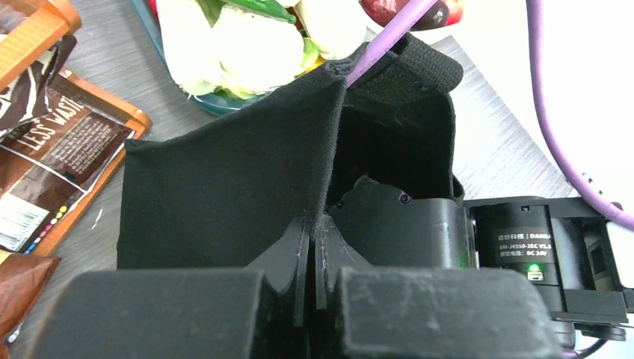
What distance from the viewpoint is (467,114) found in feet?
1.916

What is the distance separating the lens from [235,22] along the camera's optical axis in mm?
346

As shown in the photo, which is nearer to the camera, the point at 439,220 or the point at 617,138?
the point at 439,220

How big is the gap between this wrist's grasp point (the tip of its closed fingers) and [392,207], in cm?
4.4

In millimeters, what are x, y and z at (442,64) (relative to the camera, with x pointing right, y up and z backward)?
(54, 49, -137)

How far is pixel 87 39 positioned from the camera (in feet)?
1.329

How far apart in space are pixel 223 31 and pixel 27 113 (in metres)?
0.191

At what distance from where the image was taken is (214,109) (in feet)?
1.147

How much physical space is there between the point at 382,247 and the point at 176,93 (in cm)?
36.9

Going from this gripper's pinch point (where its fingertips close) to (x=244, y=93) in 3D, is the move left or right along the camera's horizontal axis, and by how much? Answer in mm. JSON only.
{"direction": "left", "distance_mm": 77}

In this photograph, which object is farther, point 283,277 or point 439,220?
point 439,220

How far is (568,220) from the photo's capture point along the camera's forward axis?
7.25 inches

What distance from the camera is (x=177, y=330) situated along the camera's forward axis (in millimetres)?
30

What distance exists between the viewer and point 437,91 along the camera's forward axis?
143mm

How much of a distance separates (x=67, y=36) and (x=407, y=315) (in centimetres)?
34.3

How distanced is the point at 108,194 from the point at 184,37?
7.59 inches

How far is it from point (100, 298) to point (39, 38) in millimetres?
296

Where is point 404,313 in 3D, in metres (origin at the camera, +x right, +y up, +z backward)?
(0.009, -0.013, -0.032)

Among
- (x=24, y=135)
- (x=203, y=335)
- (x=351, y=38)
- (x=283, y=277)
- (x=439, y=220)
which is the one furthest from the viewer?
(x=351, y=38)

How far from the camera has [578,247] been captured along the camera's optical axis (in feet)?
0.590

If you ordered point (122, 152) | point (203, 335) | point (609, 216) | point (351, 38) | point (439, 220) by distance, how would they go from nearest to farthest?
point (203, 335)
point (439, 220)
point (609, 216)
point (122, 152)
point (351, 38)

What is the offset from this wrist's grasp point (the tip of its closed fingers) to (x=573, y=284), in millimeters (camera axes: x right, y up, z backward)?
(142, -38, -23)

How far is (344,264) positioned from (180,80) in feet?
0.927

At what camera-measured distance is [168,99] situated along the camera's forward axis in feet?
1.357

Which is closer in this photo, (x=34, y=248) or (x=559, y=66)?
(x=34, y=248)

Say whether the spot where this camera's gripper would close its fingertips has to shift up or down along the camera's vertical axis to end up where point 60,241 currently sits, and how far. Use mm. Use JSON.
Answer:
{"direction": "down", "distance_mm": 43}

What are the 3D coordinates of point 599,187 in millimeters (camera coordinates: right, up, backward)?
(556, -14, -629)
